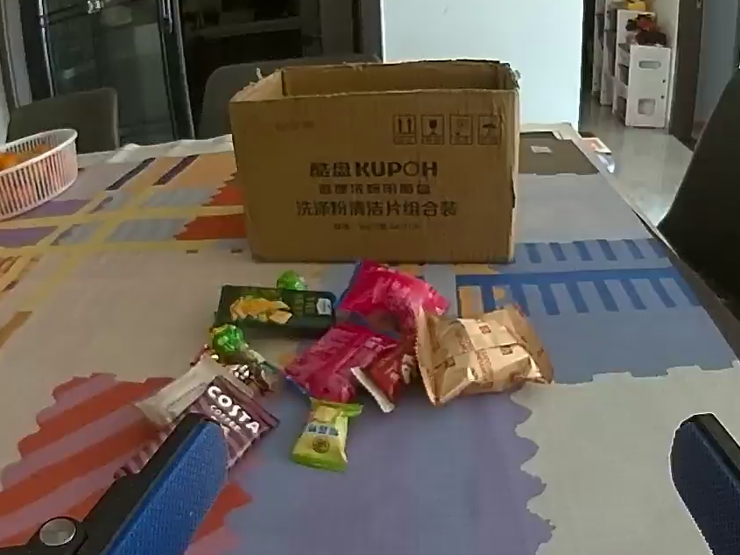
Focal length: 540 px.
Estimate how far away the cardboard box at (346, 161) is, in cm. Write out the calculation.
Real size ≈ 22.7 cm
Edges: (236, 161), (517, 161)
Size in the image = 517 − 236 = 281 px
Distance = focal length × real size ÷ size in the image = 540 × 22.7 ÷ 281 = 43.6 cm
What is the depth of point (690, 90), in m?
3.37
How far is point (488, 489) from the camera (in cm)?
25.6
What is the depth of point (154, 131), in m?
1.76
